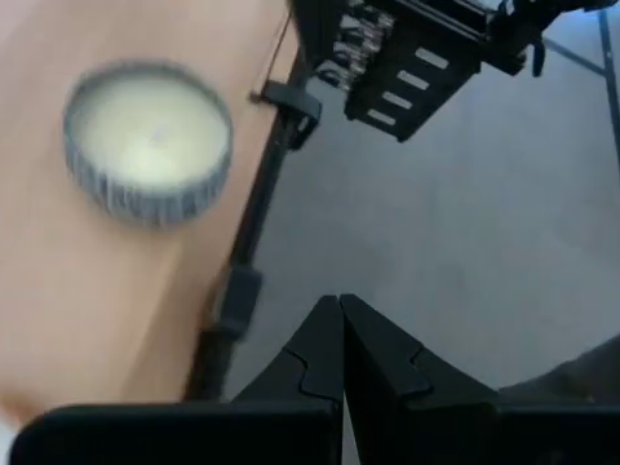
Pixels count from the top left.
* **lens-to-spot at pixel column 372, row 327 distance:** 84 mm
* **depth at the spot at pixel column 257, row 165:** 376 mm
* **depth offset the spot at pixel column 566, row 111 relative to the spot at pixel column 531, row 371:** 698 mm
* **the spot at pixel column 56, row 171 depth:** 165 mm
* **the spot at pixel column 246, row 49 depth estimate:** 228 mm
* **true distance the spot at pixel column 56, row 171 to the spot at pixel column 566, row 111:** 2449 mm
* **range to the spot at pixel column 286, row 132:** 404 mm
